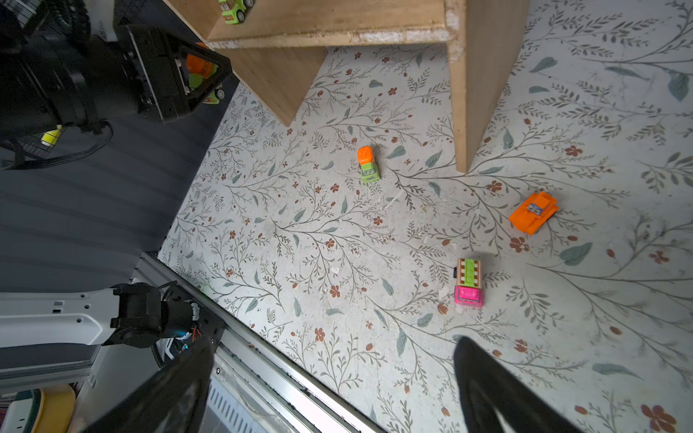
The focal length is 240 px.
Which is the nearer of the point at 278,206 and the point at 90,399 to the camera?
the point at 278,206

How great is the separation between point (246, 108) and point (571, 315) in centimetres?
73.7

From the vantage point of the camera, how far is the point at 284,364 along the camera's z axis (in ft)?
1.250

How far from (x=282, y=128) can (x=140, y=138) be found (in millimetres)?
383

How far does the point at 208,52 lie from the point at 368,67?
34.6cm

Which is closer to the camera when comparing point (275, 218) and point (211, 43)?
point (211, 43)

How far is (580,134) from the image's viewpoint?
11.72 inches

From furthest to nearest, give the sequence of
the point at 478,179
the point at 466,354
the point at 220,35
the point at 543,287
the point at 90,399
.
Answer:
the point at 90,399 > the point at 220,35 > the point at 478,179 > the point at 543,287 > the point at 466,354

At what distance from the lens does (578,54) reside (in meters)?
0.327

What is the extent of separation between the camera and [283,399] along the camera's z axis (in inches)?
14.61

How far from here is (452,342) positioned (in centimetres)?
29.1

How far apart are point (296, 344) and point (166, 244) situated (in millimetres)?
473

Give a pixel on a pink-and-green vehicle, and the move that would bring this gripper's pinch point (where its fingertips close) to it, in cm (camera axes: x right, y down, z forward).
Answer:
(468,282), offset (15.3, 2.5, 18.1)

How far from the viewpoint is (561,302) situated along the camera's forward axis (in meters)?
0.258

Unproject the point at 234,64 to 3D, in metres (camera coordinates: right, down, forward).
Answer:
(-0.174, -0.239, 0.425)

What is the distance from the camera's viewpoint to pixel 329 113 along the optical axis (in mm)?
511

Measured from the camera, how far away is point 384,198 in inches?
15.44

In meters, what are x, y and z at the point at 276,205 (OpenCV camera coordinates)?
(-0.119, -0.010, 0.498)
